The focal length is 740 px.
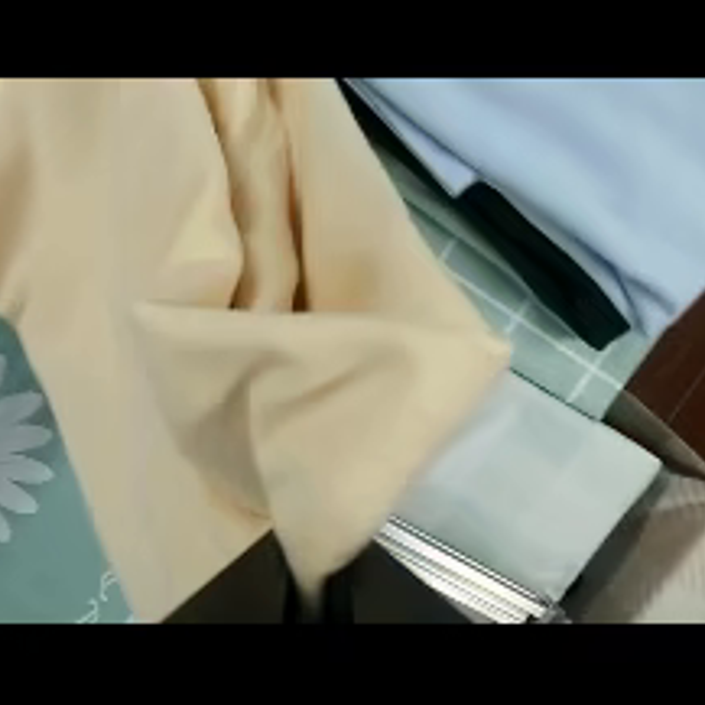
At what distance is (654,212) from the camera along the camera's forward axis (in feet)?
1.062

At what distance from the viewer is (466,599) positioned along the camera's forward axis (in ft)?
1.412

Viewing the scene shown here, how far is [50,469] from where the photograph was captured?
0.373 m

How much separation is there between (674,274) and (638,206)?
3.3 cm

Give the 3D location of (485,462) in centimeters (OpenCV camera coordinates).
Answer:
(7.4, 6.2, 41.9)

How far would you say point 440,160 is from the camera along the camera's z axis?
0.313 m

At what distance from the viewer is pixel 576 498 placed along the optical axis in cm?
43.2

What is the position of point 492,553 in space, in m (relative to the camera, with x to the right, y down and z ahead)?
(0.080, 0.116, 0.429)

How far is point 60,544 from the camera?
1.247 ft

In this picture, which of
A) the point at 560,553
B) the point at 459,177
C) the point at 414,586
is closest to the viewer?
the point at 414,586

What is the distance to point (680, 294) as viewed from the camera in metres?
0.329

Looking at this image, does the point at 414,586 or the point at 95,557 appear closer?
the point at 414,586

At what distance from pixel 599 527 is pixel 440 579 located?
98 millimetres

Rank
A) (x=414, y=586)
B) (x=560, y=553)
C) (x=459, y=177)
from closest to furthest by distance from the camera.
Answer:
(x=414, y=586), (x=459, y=177), (x=560, y=553)

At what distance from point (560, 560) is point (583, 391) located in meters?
0.102

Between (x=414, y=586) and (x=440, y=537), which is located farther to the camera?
(x=440, y=537)

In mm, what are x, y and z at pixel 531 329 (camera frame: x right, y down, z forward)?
(94, -12, 402)

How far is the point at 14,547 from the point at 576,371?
31.4cm

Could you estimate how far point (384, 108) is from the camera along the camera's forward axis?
0.306m

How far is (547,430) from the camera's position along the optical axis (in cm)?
42.1

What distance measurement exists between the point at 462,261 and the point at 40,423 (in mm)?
232

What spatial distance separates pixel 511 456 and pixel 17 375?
26.7 centimetres

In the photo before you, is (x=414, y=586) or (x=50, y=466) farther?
(x=50, y=466)
